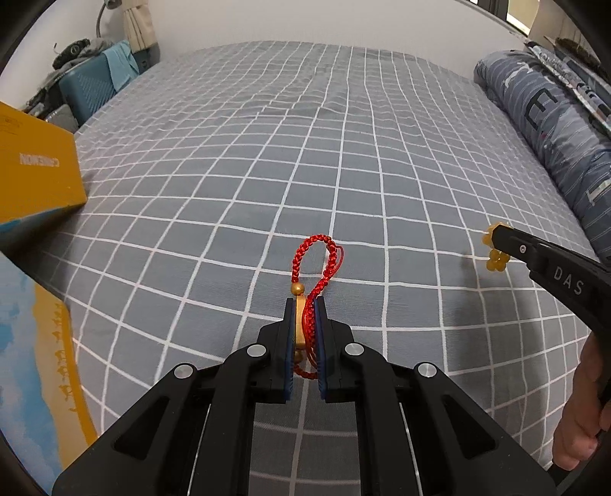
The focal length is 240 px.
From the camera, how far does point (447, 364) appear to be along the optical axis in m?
0.134

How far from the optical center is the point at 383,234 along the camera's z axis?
20.5 centimetres

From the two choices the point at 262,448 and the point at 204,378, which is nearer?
the point at 204,378

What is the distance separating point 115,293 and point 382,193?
28.2 cm

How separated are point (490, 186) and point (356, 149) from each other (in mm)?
231

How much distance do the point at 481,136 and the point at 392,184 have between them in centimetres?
40.4

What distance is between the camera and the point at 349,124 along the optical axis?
342mm

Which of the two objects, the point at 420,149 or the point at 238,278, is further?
the point at 420,149

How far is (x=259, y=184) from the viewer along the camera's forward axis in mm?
240

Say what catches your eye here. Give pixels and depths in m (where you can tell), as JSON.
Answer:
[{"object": "red cord bracelet", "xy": [319, 263]}, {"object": "yellow box", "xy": [34, 171]}, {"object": "checked bedsheet", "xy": [267, 171], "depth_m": 0.254}]

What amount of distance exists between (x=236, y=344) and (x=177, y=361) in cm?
4.6

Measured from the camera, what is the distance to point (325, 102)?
39.4 cm

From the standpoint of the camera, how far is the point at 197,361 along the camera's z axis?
13.4 centimetres

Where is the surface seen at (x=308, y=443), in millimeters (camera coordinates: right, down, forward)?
(3, 116, 107)

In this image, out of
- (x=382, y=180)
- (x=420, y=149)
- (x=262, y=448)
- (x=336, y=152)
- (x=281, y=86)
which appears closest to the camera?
(x=262, y=448)

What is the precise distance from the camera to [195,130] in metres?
0.327

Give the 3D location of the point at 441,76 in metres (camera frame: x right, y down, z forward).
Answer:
(0.490, -0.625, 0.552)

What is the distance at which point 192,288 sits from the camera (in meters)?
0.166
